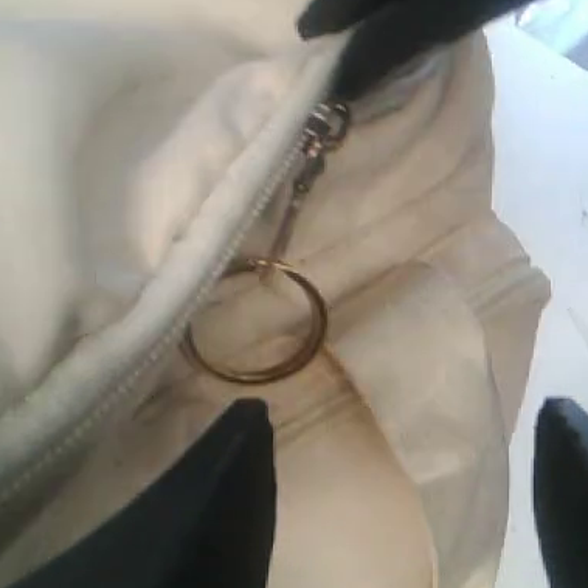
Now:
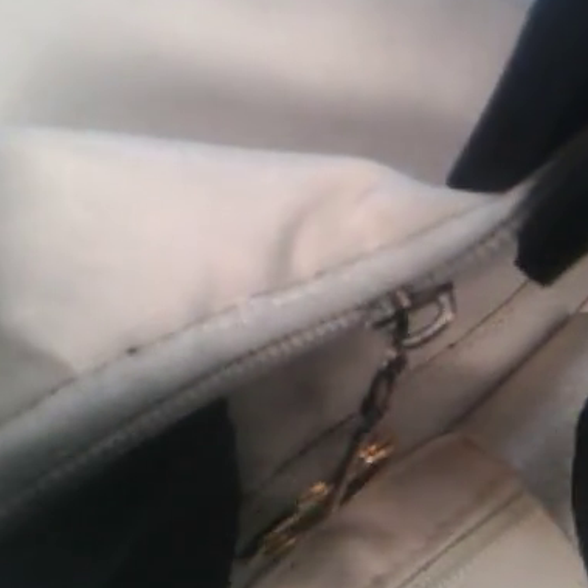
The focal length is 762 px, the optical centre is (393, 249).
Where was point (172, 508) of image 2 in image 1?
on the gripper
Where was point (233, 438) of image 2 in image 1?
on the gripper
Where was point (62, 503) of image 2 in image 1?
on the gripper
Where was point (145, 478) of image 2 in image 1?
on the gripper
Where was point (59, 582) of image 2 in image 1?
on the gripper
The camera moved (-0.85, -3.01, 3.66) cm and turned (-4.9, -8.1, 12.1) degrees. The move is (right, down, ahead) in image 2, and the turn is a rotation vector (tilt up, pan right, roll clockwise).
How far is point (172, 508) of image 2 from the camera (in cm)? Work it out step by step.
Same point in image 1: it moves with the camera, so can't triangulate
Depth ≈ 8.9 cm
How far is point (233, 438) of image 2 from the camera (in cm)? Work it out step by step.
Same point in image 1: it moves with the camera, so can't triangulate
Depth ≈ 11.5 cm
